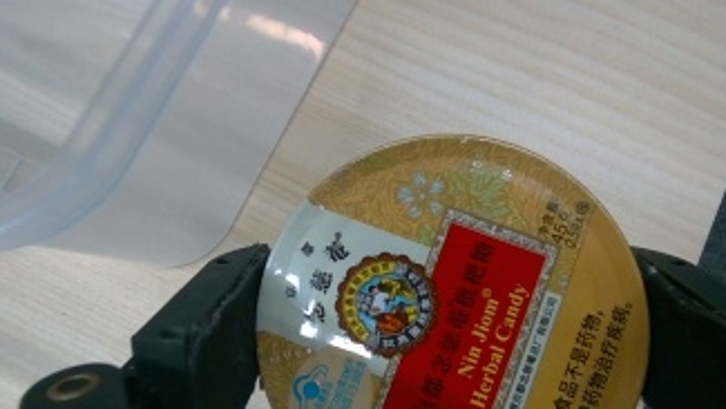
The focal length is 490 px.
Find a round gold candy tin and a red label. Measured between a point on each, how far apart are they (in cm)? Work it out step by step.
Round gold candy tin: at (454, 327), depth ≈ 8.2 cm
Red label: at (488, 271), depth ≈ 8.2 cm
Difference in the image plane ≈ 1.1 cm
Depth difference = 8.2 - 8.2 = 0.0 cm
Total distance = sqrt(difference in the image plane^2 + depth difference^2) = sqrt(1.1^2 + 0.0^2) = 1.1 cm
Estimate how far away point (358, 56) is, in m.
0.214
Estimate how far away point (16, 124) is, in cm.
20.6
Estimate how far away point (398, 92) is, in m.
0.211
